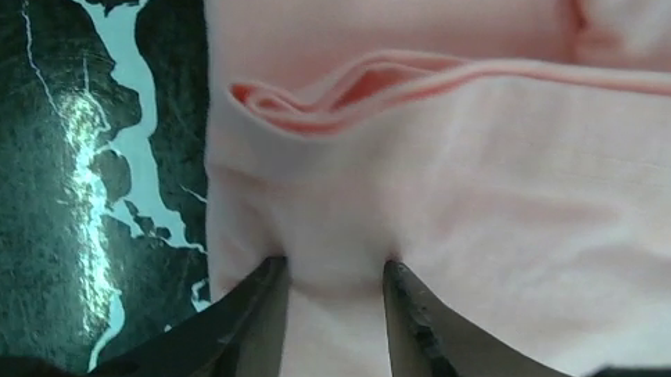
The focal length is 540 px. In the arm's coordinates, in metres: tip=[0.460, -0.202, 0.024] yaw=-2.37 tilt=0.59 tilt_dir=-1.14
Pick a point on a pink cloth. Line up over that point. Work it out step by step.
Pink cloth: pixel (499, 79)
Going straight down, the gripper lands at: (333, 276)
Offset right in the image ≈ 0.038 m
Offset up in the image ≈ 0.054 m
Image right, in the arm's axes = (cos(yaw), sin(yaw)) = (cos(-2.37), sin(-2.37)) = (-0.717, -0.697)
Image up, in the arm's axes = (-sin(yaw), cos(yaw)) = (0.697, -0.717)
Move = offset right · image right + offset up · image up = 0.038 · (-0.717, -0.697) + 0.054 · (0.697, -0.717) = (0.010, -0.065) m
New position = tip + move = (0.460, -0.202) + (0.010, -0.065) = (0.470, -0.267) m
Length of the move = √(0.010² + (-0.065)²) = 0.066 m
Lined up already (within 0.02 m)? 0.066 ≥ 0.02, so no
